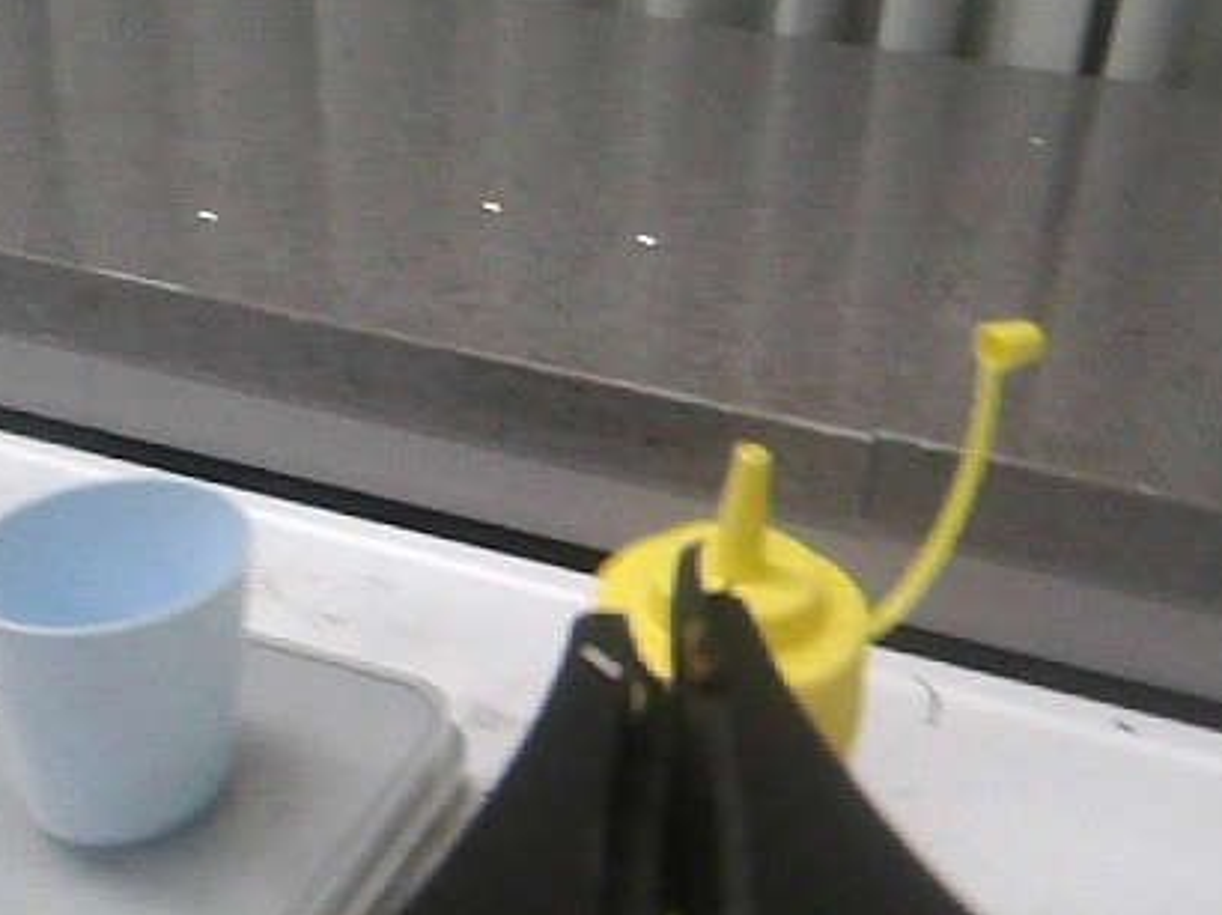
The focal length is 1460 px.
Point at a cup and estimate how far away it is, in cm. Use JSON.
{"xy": [99, 588], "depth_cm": 42.2}
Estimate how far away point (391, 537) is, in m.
0.64
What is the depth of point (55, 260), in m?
0.65
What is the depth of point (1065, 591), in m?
0.55
